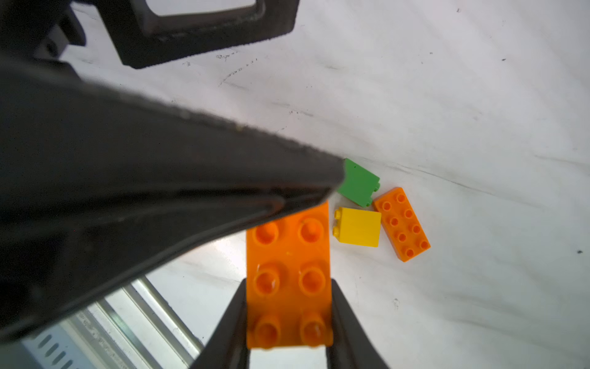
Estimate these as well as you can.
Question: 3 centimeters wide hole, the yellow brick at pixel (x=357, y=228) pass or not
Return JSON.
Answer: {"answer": false}

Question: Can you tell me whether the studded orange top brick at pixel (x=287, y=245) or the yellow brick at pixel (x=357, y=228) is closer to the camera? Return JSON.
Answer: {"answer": "studded orange top brick"}

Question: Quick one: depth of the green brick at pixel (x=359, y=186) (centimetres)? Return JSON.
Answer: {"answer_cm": 20.0}

